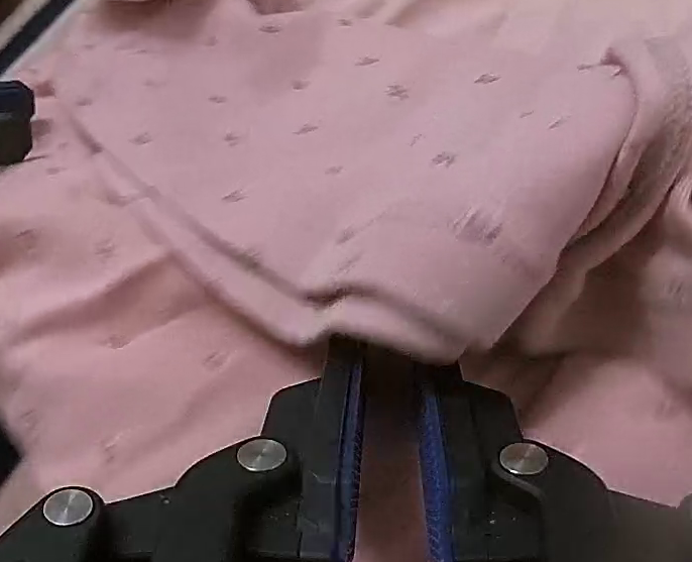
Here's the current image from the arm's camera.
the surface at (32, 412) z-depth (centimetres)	13.0
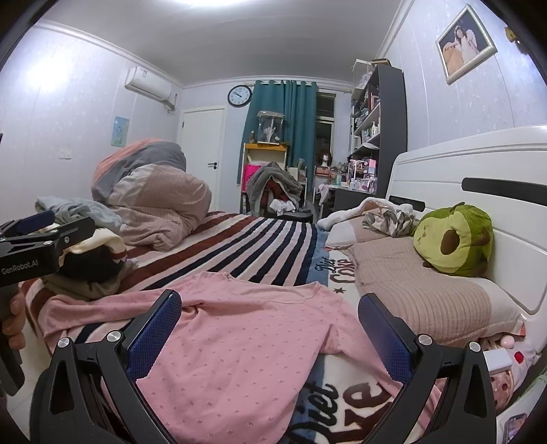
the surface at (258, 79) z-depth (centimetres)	282.6
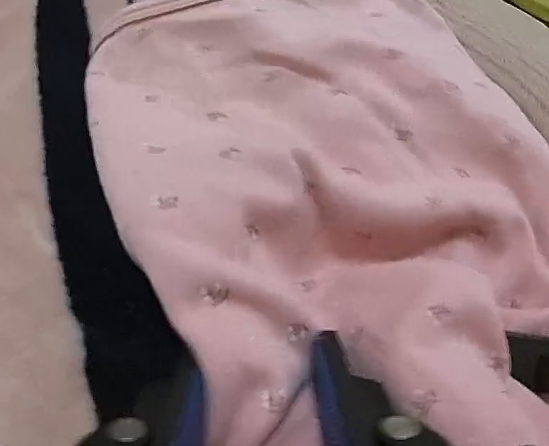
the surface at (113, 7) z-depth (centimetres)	24.1
